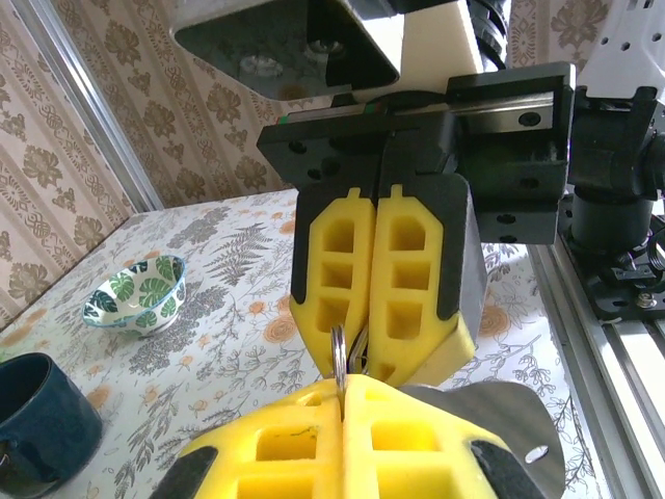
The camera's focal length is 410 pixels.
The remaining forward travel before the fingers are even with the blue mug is fifteen centimetres.
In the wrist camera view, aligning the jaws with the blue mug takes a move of twenty-three centimetres left and nineteen centimetres down.
